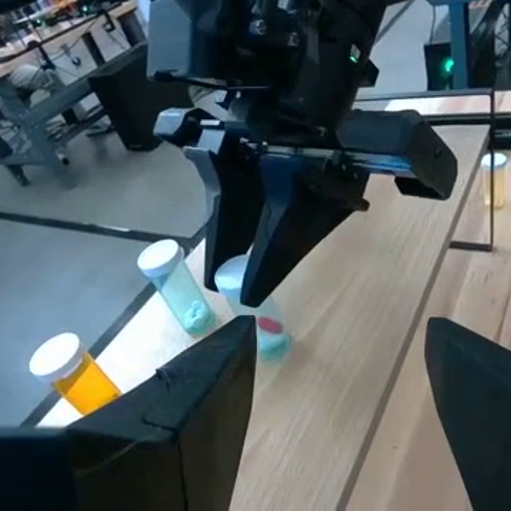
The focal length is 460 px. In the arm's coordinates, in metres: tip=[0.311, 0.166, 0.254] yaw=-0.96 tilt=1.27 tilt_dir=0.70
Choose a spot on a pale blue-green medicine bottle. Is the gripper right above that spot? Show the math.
Pale blue-green medicine bottle: at (161, 260)
Where the gripper would land: below the image
Offset right in the image ≈ -0.117 m
Offset up in the image ≈ 0.141 m
Image right, in the arm's axes = (cos(yaw), sin(yaw)) = (cos(-0.96), sin(-0.96)) = (0.574, -0.819)
Image up, in the arm's axes = (-sin(yaw), cos(yaw)) = (0.819, 0.574)
Move = offset right * image right + offset up * image up = -0.117 * (0.574, -0.819) + 0.141 * (0.819, 0.574) = (0.048, 0.177) m
Goal = tip + move = (0.311, 0.166) + (0.048, 0.177) = (0.359, 0.343) m
Distance to move = sqrt(0.048^2 + 0.177^2) = 0.183 m
Lined up (within 0.02 m)? 0.183 >= 0.02, so no
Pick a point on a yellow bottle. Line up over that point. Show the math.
Yellow bottle: at (64, 366)
Where the gripper would land: below the image
Offset right in the image ≈ -0.153 m
Offset up in the image ≈ 0.071 m
Image right, in the arm's axes = (cos(yaw), sin(yaw)) = (cos(-0.96), sin(-0.96)) = (0.574, -0.819)
Image up, in the arm's axes = (-sin(yaw), cos(yaw)) = (0.819, 0.574)
Move = offset right * image right + offset up * image up = -0.153 * (0.574, -0.819) + 0.071 * (0.819, 0.574) = (-0.030, 0.166) m
Goal = tip + move = (0.311, 0.166) + (-0.030, 0.166) = (0.281, 0.332) m
Distance to move = sqrt((-0.030)^2 + 0.166^2) = 0.169 m
Lined up before the move (within 0.02 m)? 0.169 >= 0.02, so no
